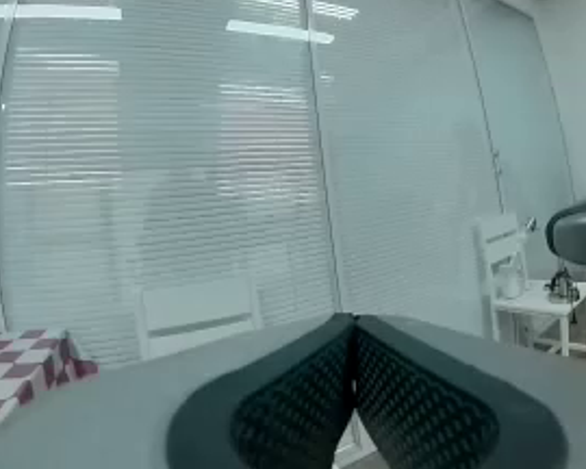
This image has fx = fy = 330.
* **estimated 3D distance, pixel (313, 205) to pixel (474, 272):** 92.4 cm
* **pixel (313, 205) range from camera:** 118.8 cm
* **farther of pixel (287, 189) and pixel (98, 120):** Pixel (287, 189)
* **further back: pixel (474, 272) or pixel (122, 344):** Pixel (474, 272)
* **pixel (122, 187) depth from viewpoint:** 96.9 cm
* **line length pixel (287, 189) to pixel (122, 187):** 54.0 cm
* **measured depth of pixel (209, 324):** 100.4 cm
